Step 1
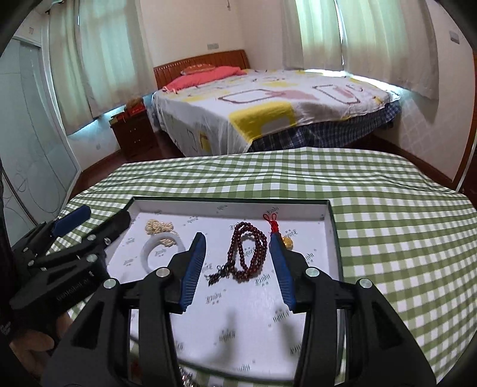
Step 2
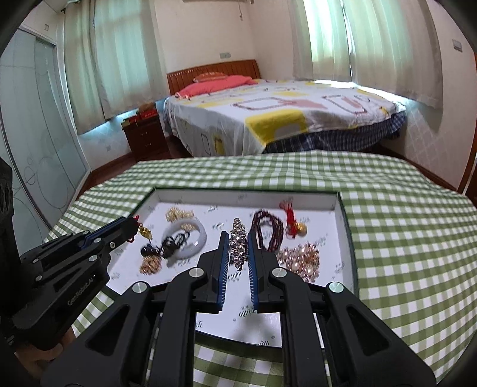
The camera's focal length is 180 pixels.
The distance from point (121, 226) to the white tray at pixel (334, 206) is two hundred seventy-seven millimetres.
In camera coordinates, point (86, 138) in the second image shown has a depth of one thousand seven hundred sixty-four millimetres.
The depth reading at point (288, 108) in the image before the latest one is five hundred twelve millimetres.
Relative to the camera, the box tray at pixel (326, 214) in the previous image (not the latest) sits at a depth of two hundred twenty-five millimetres.
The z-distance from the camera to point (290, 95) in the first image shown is six hundred nineteen millimetres.
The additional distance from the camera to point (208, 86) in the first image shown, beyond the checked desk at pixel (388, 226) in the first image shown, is one thousand two hundred one millimetres.
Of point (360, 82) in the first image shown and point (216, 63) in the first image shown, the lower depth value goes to point (360, 82) in the first image shown.
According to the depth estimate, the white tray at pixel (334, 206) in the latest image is two hundred fifty-five millimetres from the camera.
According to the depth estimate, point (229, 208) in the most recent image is three hundred three millimetres from the camera.
